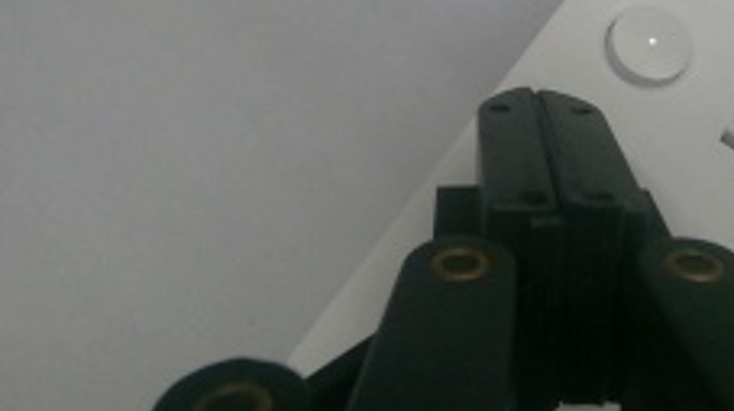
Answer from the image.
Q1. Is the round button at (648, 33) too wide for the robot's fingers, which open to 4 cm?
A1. Nope

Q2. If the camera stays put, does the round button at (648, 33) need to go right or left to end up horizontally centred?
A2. Left

